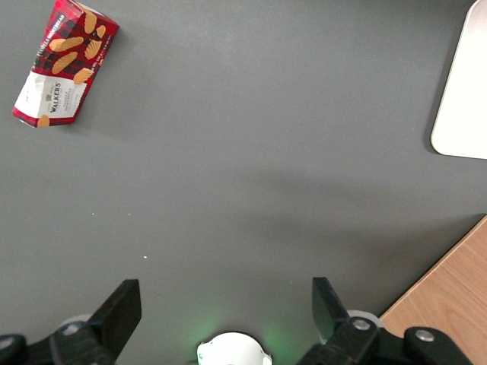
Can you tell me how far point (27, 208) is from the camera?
65.3 centimetres

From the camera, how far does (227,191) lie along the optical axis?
61.1 cm

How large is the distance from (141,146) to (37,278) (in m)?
0.440

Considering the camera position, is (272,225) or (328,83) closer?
(328,83)

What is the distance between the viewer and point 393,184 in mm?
583

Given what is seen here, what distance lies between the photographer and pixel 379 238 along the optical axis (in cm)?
62.1

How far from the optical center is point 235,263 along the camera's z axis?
66.2 cm

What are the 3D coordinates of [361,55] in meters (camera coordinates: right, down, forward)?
(0.204, -0.230, 0.516)

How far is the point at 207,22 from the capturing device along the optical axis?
20.31 inches

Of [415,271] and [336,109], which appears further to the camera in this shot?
[415,271]

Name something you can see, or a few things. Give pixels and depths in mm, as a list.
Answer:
- tray [466,99]: 523 mm
- red cookie box [65,65]: 485 mm

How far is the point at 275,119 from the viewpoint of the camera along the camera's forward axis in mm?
560

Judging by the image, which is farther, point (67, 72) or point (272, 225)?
point (272, 225)

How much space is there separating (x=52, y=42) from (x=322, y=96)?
44.7cm

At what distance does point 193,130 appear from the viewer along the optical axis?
1.891 ft

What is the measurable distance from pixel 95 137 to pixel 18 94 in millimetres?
167

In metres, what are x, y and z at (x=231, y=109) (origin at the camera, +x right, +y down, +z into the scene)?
(-0.028, -0.147, 0.559)

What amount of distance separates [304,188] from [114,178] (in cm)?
39.4
